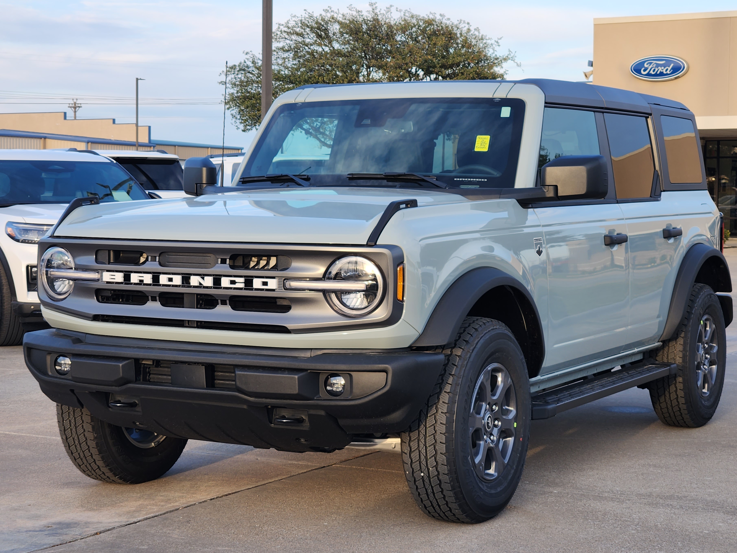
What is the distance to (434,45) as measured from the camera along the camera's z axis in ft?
134

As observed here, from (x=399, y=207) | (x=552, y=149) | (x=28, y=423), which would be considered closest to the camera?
(x=399, y=207)

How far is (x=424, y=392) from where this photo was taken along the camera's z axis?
156 inches

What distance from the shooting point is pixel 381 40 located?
134 feet

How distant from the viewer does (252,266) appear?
4040 mm

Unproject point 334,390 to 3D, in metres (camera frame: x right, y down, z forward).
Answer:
(-0.13, 0.44, 3.91)

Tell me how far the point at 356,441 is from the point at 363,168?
1.62m

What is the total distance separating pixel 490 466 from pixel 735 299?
37.5 ft

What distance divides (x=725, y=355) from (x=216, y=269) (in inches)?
163

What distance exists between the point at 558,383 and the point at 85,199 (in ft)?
8.40

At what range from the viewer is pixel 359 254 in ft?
12.7

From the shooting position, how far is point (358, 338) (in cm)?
392

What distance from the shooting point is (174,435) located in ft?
14.8

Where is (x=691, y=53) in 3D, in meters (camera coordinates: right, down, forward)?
(9.69, -6.69, 30.60)

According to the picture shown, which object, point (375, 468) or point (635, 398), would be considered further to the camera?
point (635, 398)

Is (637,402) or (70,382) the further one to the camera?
(637,402)

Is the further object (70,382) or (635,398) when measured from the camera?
(635,398)

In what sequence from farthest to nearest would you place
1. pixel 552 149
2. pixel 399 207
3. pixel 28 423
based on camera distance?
pixel 28 423, pixel 552 149, pixel 399 207

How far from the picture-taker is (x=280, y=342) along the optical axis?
13.0 ft

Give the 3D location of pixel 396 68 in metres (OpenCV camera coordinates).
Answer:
(1.09, -8.09, 39.69)

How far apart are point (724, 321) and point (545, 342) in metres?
2.64

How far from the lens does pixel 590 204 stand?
17.9 feet

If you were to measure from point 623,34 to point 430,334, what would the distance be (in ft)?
96.1
